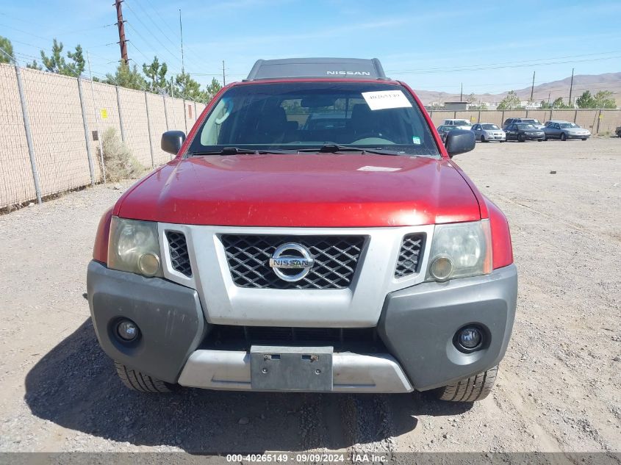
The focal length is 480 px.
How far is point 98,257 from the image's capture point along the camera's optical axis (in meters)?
2.31

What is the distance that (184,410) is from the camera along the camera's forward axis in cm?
269

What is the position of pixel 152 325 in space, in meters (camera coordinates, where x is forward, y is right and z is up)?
(2.08, -0.69, -0.40)

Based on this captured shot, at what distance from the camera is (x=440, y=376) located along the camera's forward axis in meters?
2.10

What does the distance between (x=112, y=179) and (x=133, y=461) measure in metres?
10.9

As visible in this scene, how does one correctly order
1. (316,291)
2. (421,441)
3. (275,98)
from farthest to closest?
(275,98), (421,441), (316,291)

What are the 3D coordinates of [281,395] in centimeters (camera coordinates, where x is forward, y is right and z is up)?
(283, -17, -97)

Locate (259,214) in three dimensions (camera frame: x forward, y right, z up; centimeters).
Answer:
(200, -22, 7)

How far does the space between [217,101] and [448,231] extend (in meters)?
2.28

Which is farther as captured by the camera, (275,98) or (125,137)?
(125,137)

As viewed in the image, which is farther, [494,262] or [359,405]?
[359,405]

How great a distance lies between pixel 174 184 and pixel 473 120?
5477 centimetres

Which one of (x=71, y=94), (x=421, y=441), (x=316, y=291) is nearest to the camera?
(x=316, y=291)

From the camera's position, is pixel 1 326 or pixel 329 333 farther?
pixel 1 326

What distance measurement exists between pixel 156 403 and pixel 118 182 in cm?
1047

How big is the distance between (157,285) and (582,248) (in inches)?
221

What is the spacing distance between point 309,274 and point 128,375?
1.20 meters

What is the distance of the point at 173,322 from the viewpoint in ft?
6.71

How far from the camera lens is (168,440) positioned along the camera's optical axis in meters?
2.44

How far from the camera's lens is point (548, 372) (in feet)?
10.2

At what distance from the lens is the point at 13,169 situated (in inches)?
327

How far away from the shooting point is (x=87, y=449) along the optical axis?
2.36m

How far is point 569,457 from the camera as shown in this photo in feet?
7.55
